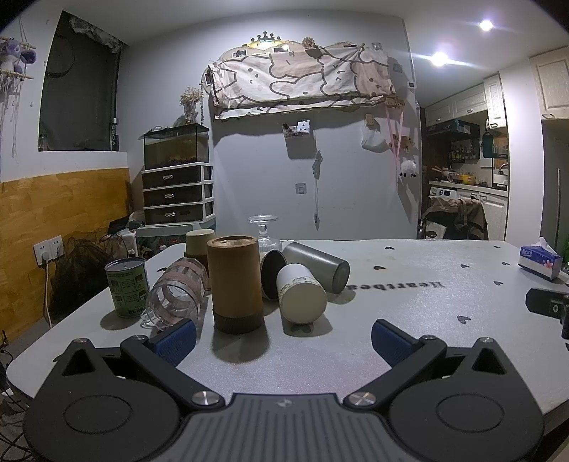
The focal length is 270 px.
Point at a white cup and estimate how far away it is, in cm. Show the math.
Pixel: (303, 299)
Endpoints: (278, 297), (323, 289)
Apparent size = √((323 - 278)² + (297 - 289)²) = 46 px
True size ≈ 6.1 cm
Distance from the camera = focal length · true size / apparent size = 270 · 6.1 / 46 = 35.8 cm
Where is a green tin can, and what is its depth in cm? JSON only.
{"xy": [127, 278], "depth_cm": 36.9}
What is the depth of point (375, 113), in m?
1.193
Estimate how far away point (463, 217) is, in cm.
127.5
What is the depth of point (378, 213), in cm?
136.5
